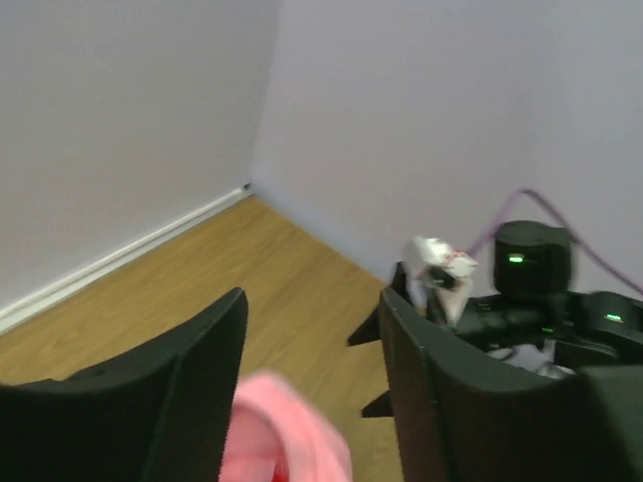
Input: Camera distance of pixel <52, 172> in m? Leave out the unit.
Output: 0.549
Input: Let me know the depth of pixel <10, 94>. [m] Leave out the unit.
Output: 0.457
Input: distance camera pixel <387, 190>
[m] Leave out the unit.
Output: 0.798
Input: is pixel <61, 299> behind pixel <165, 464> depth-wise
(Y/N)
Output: Y
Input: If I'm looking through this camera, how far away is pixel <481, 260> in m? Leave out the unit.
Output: 0.757
